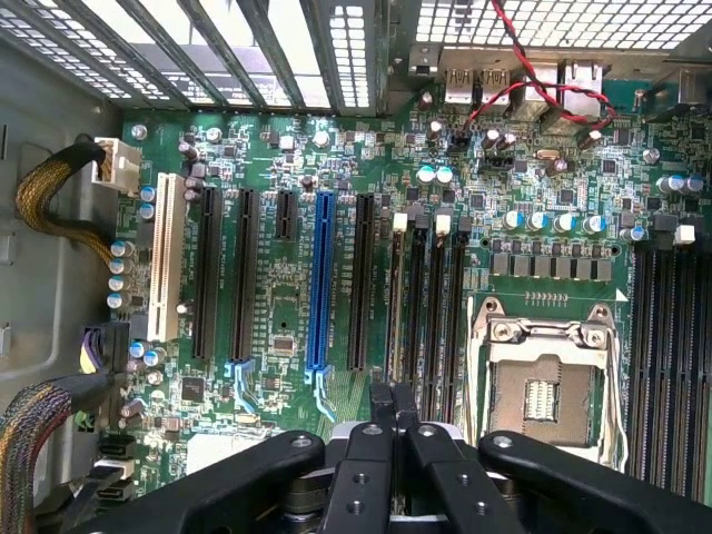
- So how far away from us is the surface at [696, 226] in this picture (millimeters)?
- Approximately 219 mm.
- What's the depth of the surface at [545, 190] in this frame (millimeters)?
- Approximately 226 mm.
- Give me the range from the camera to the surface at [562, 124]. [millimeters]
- Approximately 212 mm.
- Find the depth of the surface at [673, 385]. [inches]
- Approximately 8.6 in.
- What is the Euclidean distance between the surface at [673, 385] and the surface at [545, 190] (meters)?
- Approximately 0.117 m.
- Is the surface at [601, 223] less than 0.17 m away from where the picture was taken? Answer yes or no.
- No.
